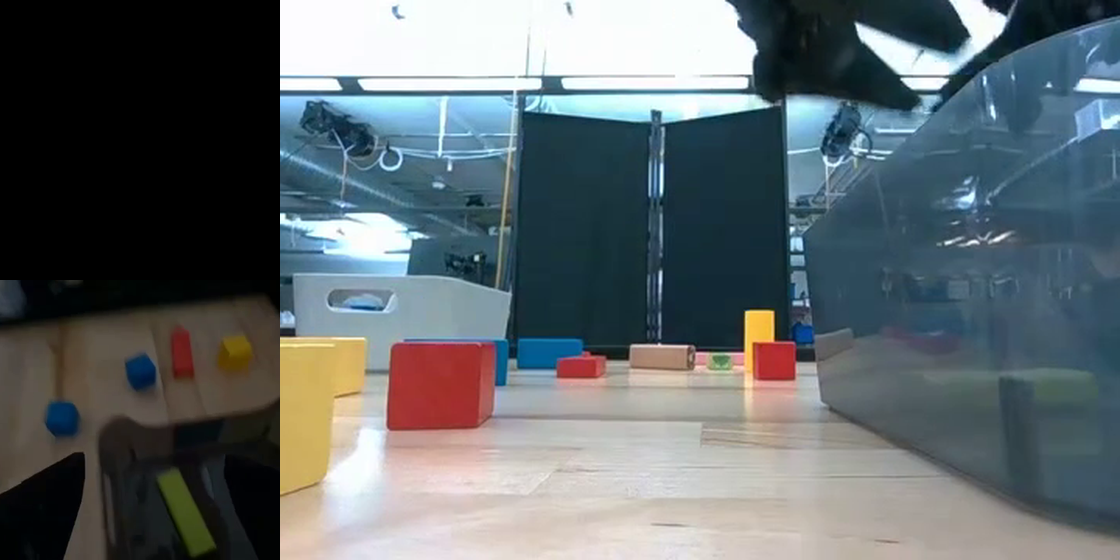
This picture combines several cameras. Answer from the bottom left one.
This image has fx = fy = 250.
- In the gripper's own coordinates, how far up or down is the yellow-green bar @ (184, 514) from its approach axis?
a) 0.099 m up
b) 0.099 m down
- b
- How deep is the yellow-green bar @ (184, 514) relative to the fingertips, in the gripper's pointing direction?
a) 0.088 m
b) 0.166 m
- a
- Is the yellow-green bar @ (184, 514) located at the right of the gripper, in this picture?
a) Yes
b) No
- a
